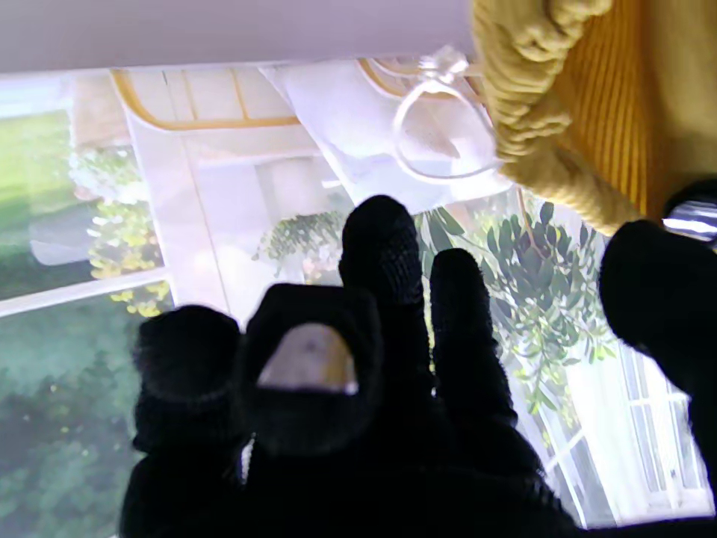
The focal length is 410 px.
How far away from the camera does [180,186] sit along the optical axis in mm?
416

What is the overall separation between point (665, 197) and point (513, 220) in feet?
1.660

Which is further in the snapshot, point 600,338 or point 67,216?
point 600,338

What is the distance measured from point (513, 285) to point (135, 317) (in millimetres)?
506

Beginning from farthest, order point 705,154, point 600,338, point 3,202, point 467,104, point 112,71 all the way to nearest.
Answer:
point 600,338
point 467,104
point 112,71
point 3,202
point 705,154

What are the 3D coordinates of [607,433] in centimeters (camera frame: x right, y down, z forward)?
(43.1, 28.5, 70.0)

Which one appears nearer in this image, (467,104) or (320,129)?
(320,129)

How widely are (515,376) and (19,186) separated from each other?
63.1 centimetres

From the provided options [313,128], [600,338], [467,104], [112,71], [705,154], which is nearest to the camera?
[705,154]

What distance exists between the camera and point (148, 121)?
41.6cm

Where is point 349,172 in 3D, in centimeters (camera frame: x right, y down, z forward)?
(-1.0, -11.9, 50.2)

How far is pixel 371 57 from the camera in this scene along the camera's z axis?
0.512 meters

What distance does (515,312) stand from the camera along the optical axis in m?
0.618

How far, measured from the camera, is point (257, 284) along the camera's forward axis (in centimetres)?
43.6

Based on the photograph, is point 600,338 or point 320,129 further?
point 600,338

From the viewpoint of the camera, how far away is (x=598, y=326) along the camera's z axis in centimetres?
71.9

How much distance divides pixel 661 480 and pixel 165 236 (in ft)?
3.143

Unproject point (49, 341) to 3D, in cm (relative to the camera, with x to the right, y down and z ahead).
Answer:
(-26.3, 6.2, 34.8)

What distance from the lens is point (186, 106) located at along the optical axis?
434 millimetres

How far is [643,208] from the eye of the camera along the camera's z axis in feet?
0.511

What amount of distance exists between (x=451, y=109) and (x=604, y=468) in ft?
2.103

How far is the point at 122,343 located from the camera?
372 millimetres

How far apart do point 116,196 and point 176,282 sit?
0.324 feet
